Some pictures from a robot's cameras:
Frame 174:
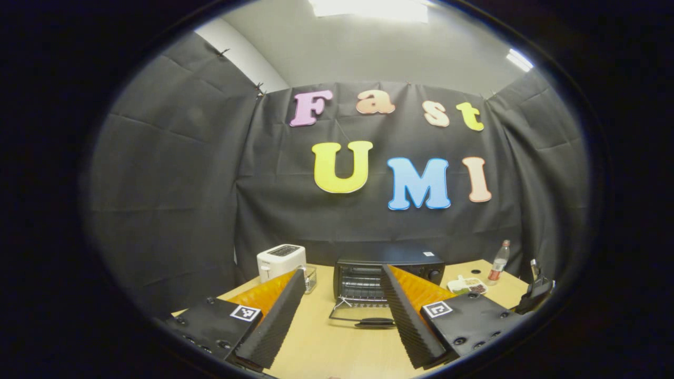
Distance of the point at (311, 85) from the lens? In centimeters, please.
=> Approximately 116.7 centimeters
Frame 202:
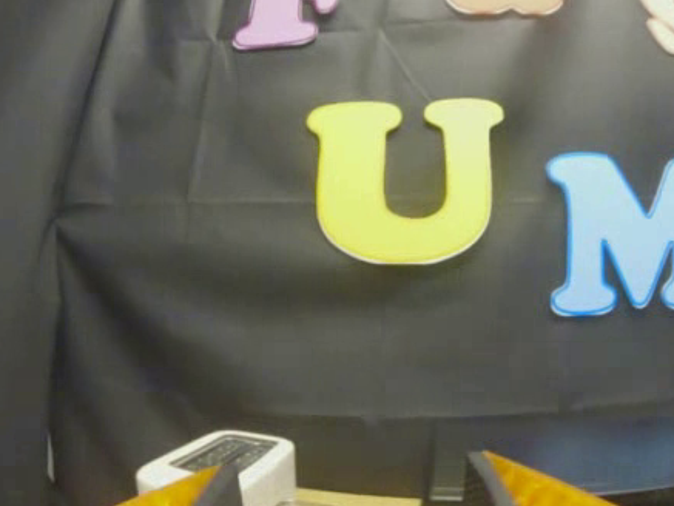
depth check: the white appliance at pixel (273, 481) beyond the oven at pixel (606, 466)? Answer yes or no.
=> Yes
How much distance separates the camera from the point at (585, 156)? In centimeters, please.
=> Approximately 82.5 centimeters
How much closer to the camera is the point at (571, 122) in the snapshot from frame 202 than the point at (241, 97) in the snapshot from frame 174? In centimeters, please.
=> 15.3 centimeters
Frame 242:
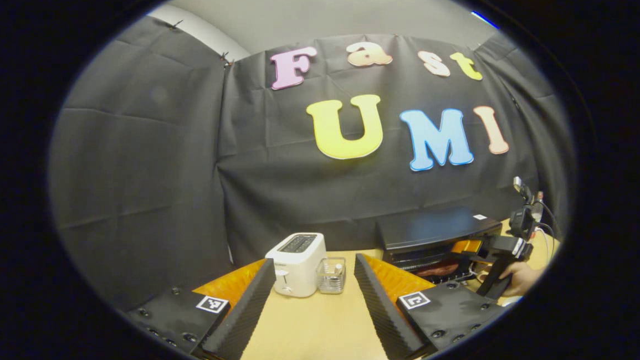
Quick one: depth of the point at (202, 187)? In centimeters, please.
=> Approximately 68.0 centimeters
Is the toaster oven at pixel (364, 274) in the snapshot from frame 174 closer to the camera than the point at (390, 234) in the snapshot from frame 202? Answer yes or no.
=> Yes
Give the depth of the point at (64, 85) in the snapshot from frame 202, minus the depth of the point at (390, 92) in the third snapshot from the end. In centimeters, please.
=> -13.6 centimeters
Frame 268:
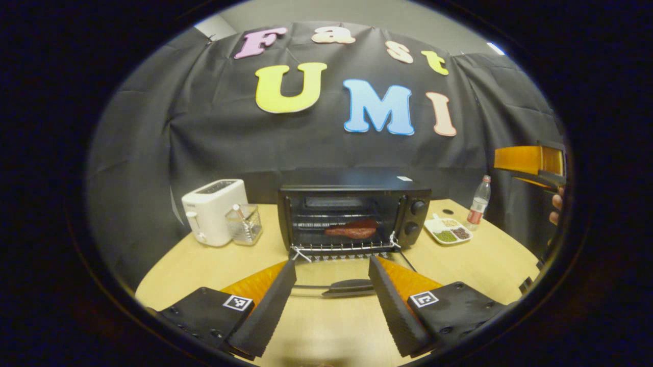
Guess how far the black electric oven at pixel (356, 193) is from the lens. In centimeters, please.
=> Approximately 33.8 centimeters
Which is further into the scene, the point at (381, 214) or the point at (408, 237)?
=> The point at (381, 214)
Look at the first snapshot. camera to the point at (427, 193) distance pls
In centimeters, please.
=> Approximately 85.9 centimeters
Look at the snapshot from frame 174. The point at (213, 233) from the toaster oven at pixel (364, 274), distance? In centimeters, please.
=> Approximately 83.3 centimeters
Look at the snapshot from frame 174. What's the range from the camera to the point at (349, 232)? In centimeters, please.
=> Approximately 89.5 centimeters
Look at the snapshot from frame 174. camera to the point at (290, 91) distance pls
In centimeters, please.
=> Approximately 115.1 centimeters
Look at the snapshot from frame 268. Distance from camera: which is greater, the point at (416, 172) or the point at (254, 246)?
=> The point at (416, 172)
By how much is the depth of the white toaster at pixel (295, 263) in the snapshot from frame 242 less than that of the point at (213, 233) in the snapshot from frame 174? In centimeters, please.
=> 31.6 centimeters
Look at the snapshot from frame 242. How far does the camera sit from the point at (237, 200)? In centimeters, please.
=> Approximately 81.5 centimeters
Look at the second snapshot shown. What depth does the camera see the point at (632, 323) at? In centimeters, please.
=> Approximately 75.2 centimeters
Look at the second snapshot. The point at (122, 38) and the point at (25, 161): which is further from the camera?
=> The point at (122, 38)
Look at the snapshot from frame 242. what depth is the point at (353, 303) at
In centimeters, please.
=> Approximately 38.8 centimeters
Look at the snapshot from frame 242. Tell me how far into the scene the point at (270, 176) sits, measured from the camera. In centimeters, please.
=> Approximately 81.9 centimeters
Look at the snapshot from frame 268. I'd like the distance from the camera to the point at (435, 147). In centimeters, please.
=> Approximately 73.7 centimeters
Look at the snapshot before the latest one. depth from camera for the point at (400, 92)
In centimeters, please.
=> Approximately 75.1 centimeters
